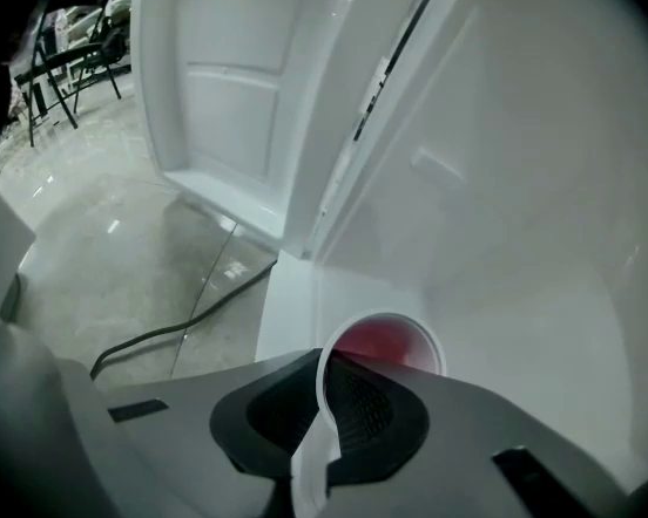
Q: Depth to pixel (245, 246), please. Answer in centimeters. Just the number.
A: 28.3
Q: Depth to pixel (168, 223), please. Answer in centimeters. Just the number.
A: 26.1
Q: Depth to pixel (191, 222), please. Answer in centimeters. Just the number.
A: 27.6
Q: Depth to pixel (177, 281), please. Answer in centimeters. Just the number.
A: 23.0
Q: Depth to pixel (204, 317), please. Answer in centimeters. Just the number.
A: 22.5
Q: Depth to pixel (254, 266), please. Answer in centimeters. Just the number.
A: 27.4
